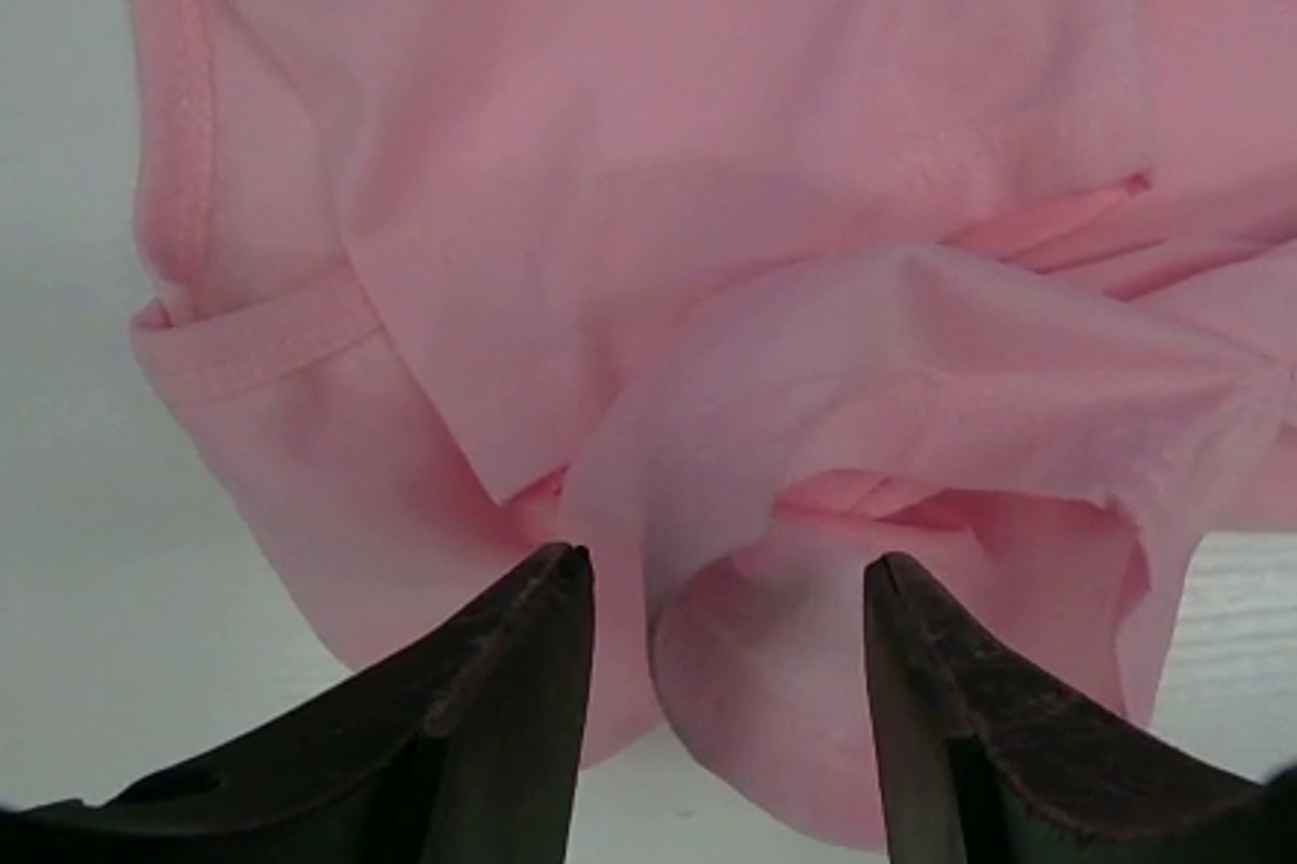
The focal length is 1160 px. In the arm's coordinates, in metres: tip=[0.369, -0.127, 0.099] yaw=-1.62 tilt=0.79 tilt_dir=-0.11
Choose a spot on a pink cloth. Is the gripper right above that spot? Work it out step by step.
Pink cloth: pixel (738, 154)
Where the gripper would land: (724, 528)
Error right in the image: about 0.004 m
Error up in the image: about 0.062 m
Image right, in the arm's axes = (cos(yaw), sin(yaw)) = (cos(-1.62), sin(-1.62)) = (-0.049, -0.999)
Image up, in the arm's axes = (-sin(yaw), cos(yaw)) = (0.999, -0.049)
Move = error right * image right + error up * image up = 0.004 * (-0.049, -0.999) + 0.062 * (0.999, -0.049) = (0.062, -0.007) m
New position = tip + move = (0.369, -0.127) + (0.062, -0.007) = (0.431, -0.134) m
Distance to move = sqrt(0.062^2 + (-0.007)^2) = 0.062 m
Lined up (within 0.02 m)? 0.062 >= 0.02, so no
